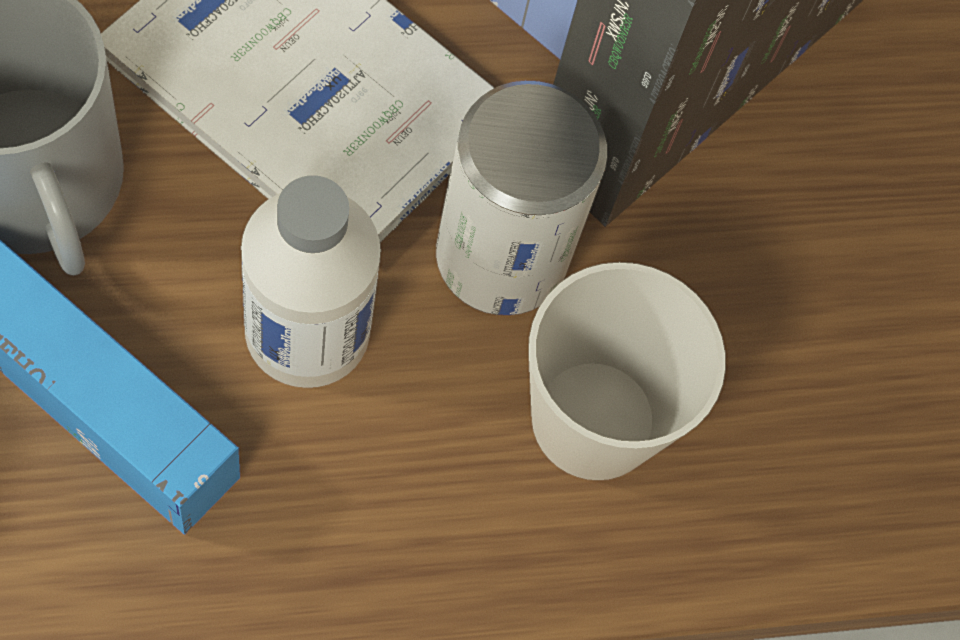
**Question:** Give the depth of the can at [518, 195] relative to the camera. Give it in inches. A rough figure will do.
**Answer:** Around 30 inches

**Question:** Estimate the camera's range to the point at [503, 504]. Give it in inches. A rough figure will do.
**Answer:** Around 33 inches

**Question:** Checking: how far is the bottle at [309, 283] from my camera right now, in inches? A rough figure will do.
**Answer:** Around 30 inches

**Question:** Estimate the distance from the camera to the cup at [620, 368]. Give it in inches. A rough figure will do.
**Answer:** Around 34 inches

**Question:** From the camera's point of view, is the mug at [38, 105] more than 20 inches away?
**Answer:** Yes

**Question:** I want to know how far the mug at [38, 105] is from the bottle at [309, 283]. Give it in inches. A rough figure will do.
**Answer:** Around 9 inches

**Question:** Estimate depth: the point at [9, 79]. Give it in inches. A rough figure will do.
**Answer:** Around 35 inches

